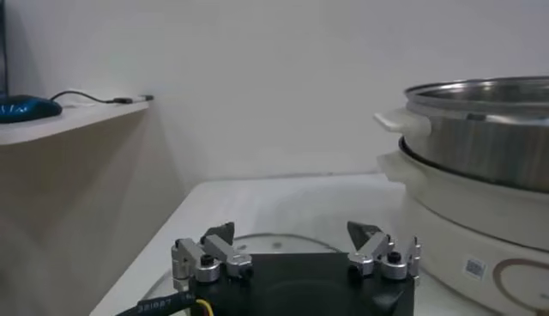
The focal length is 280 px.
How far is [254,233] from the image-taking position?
46.7cm

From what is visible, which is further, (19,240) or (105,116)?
(19,240)

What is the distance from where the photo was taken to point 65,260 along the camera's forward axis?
82.0 cm

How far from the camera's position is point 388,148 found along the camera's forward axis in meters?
0.653

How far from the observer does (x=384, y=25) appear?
1.883ft

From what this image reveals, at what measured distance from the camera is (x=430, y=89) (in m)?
0.409

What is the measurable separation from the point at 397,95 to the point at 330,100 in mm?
145

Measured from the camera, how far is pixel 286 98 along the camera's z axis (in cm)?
63.5

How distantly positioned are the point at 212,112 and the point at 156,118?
0.138 meters

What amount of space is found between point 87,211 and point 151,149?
0.897ft

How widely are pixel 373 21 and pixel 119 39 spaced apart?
0.552m

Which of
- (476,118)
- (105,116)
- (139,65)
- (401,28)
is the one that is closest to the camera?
(476,118)

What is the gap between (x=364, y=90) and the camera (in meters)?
0.617

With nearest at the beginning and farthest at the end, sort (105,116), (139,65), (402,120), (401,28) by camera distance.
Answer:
(402,120)
(105,116)
(401,28)
(139,65)

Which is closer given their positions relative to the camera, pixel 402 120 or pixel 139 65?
pixel 402 120

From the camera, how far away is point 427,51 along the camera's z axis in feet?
1.912

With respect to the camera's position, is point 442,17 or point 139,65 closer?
point 442,17

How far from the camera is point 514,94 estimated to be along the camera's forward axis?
1.352 feet

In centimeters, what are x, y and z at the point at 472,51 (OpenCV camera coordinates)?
(40.3, -22.6, 57.6)

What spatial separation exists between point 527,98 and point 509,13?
26.2 centimetres

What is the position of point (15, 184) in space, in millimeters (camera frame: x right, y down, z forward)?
(-703, 63, 748)

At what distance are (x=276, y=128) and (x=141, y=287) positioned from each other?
1.367 ft

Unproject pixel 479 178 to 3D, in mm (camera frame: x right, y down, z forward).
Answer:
(185, 16, 254)
